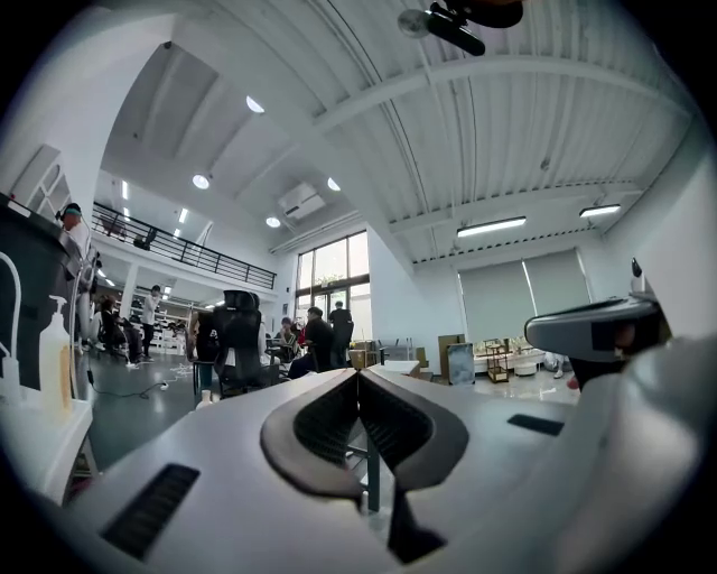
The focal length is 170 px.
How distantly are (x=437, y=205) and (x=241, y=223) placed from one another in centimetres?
677.0

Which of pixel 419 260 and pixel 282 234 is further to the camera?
pixel 282 234

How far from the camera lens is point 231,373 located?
118.7 centimetres

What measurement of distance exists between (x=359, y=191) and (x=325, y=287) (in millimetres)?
4336

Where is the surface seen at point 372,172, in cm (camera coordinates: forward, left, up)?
(176.3, -17.9, 135.3)

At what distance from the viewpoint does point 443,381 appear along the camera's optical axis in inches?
118.54

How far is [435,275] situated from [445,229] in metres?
1.467

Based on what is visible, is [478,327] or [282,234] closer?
[478,327]

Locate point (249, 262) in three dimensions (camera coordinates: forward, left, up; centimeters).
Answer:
(595.4, 420.2, 96.5)

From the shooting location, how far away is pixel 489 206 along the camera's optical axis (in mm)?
2008

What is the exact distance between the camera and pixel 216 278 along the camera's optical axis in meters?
4.663

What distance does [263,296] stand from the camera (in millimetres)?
6129

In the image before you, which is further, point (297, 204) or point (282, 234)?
point (282, 234)

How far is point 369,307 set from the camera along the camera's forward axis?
4.916 m

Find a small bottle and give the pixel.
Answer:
[204,398]

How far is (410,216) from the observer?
2560mm

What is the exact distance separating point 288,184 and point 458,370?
6.958 meters

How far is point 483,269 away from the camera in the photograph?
11.742ft
